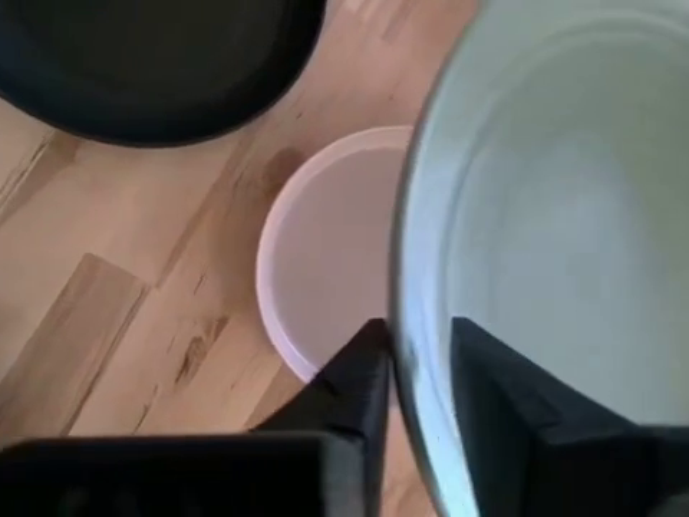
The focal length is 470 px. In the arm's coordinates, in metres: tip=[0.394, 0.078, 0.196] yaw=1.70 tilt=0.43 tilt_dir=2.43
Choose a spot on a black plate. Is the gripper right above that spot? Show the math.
Black plate: at (138, 72)
Going straight down, the gripper lands at: (423, 337)
Offset right in the picture ≈ -0.087 m
Offset up in the picture ≈ 0.109 m
Picture right, in the arm's axes = (cos(yaw), sin(yaw)) = (cos(1.70), sin(1.70)) = (-0.129, 0.992)
Picture up, in the arm's axes = (-sin(yaw), cos(yaw)) = (-0.992, -0.129)
Move = offset right × picture right + offset up × picture up = -0.087 × (-0.129, 0.992) + 0.109 × (-0.992, -0.129) = (-0.097, -0.100) m
New position = tip + move = (0.394, 0.078) + (-0.097, -0.100) = (0.297, -0.022) m
Length of the move = √((-0.097)² + (-0.100)²) = 0.139 m
Lined up (within 0.02 m)? 0.139 ≥ 0.02, so no
